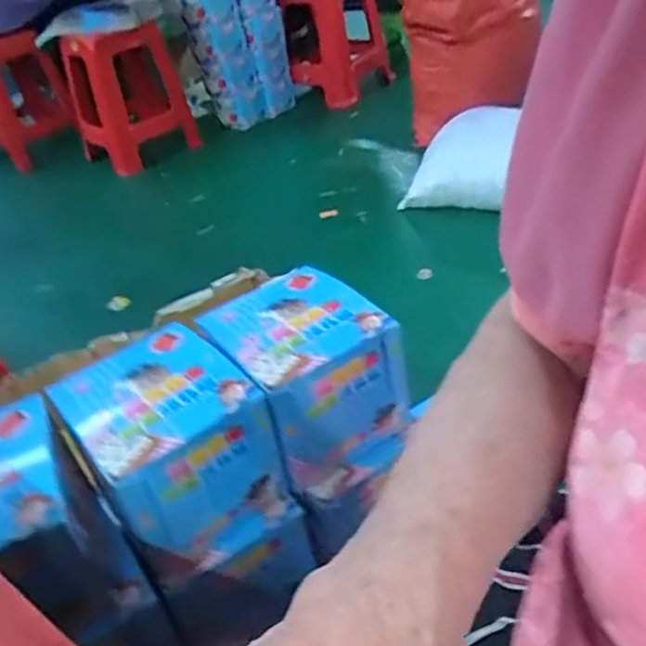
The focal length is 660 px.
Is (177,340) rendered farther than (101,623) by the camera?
Yes

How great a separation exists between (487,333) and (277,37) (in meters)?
2.330

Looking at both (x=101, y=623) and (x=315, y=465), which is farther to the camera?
(x=315, y=465)

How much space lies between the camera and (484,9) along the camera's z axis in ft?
6.373

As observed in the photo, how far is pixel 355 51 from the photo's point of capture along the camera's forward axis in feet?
8.838

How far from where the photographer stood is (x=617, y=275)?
0.243 meters

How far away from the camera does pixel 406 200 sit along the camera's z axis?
1.949 m

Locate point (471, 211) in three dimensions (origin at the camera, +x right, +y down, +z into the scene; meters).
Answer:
(0.412, -0.310, 1.827)

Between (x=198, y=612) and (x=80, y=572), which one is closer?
(x=80, y=572)

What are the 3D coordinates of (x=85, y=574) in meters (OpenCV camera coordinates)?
(-0.191, 0.203, 0.532)

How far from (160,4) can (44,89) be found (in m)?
0.769

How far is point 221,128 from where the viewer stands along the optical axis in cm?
239.7

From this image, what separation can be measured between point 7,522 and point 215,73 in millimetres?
2280

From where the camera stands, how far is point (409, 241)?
184.4cm

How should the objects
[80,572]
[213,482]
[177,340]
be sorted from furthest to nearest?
[177,340], [213,482], [80,572]

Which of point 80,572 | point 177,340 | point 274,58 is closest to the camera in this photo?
point 80,572

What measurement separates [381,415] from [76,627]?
1.075 feet

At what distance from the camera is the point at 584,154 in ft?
0.785

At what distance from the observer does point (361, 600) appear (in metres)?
0.202

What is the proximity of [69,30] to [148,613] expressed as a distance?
1.841 m

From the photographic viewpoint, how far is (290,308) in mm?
666

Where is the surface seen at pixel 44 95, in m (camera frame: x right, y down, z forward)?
(-1.110, -0.907, 2.628)

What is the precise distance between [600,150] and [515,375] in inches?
4.19
